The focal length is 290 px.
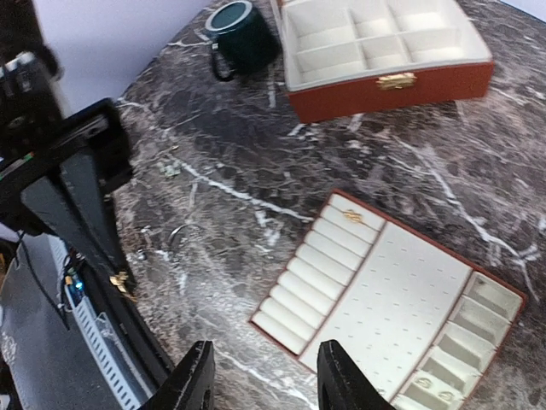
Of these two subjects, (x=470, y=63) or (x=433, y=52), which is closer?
(x=470, y=63)

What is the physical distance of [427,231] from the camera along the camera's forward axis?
0.814ft

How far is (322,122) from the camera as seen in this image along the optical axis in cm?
33.1

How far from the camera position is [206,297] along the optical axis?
1.038 ft

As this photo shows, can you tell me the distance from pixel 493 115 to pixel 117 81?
69.6 centimetres

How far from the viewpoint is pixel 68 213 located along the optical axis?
12.8 cm

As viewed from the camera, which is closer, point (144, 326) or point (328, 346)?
point (328, 346)

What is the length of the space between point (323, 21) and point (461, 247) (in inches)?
13.53

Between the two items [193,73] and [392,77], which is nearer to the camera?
[392,77]

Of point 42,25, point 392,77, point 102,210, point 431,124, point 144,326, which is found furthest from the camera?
point 42,25

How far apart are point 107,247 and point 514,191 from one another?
13.57 inches

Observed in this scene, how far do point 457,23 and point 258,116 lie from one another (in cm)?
29.0

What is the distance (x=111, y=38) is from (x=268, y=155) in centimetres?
47.7

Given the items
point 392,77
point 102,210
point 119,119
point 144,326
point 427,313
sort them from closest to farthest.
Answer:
point 102,210, point 119,119, point 427,313, point 392,77, point 144,326

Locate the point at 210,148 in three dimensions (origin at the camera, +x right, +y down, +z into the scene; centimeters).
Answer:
(-7.4, -7.8, 38.7)

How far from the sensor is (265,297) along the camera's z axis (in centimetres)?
26.8

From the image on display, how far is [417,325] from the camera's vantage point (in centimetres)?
20.6

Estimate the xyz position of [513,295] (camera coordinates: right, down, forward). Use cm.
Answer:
(22.7, 8.2, 19.2)

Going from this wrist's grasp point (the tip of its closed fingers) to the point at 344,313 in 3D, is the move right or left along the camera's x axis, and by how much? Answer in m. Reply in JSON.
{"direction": "right", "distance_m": 0.068}

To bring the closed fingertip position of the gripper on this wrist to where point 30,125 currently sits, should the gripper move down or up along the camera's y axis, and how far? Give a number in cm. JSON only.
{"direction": "up", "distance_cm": 8.6}

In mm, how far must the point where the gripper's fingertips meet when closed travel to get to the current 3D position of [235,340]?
216

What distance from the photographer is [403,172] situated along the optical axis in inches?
10.82

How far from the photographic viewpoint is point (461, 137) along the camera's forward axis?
259 millimetres

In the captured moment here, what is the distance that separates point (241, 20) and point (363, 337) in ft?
1.266

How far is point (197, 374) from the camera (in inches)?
2.90

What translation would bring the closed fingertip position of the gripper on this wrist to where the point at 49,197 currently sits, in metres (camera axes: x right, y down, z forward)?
(-0.113, -0.056, 0.031)

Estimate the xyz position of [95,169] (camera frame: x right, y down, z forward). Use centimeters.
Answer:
(-9.2, -1.9, 14.0)
